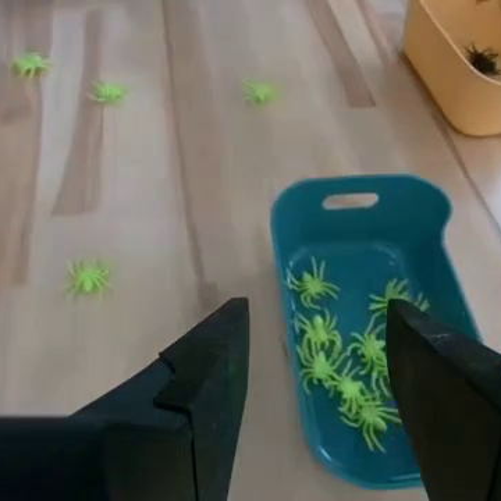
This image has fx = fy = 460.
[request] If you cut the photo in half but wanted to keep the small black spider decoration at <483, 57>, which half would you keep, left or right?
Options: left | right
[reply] right
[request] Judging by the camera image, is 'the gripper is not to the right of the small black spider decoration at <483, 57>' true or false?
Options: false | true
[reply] true
